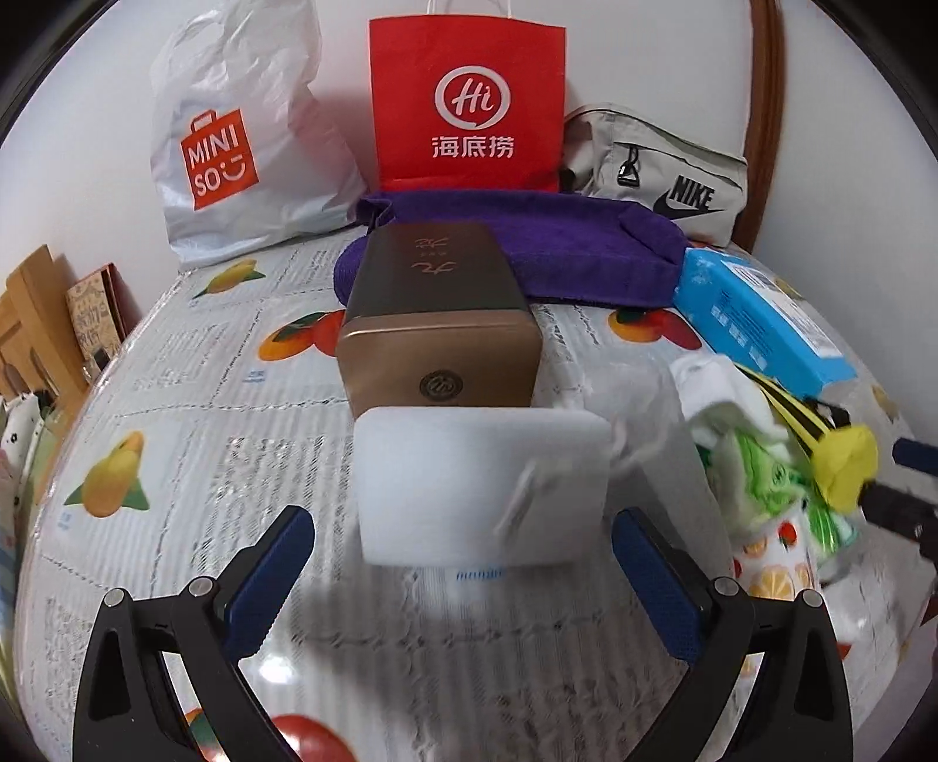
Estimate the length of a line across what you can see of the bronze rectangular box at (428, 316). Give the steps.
Real span: about 7.2 cm
Edge pixels: (344, 322), (529, 310)
Apparent span = sqrt((529 - 344)^2 + (322 - 310)^2) = 185 px
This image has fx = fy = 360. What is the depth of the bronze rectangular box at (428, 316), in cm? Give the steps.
Distance from the camera = focal length * real span / apparent span = 360 * 7.2 / 185 = 14.0 cm
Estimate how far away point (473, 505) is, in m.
0.105
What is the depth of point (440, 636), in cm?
10.8
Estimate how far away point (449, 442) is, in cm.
10.0
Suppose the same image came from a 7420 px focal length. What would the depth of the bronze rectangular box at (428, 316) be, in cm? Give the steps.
Distance from the camera = focal length * real span / apparent span = 7420 * 7.2 / 185 = 288.8 cm
